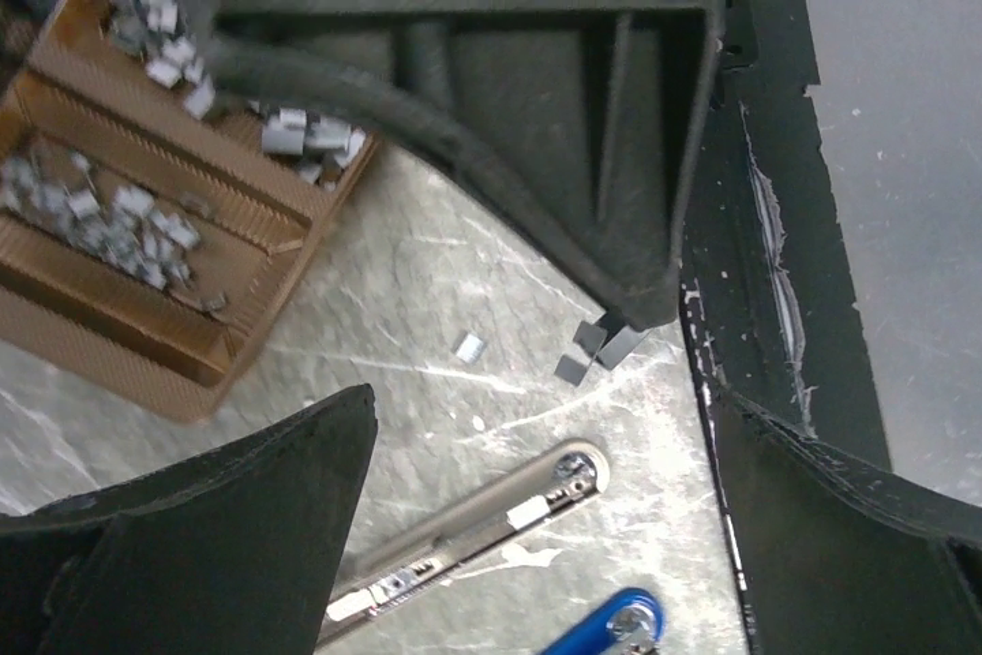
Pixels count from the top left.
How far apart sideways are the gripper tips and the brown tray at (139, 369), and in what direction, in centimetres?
Left: 19.3 centimetres.

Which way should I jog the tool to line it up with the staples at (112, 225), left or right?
Left.

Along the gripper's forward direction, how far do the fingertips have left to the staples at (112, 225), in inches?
6.2 inches.

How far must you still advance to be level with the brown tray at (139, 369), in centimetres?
7.5 centimetres.

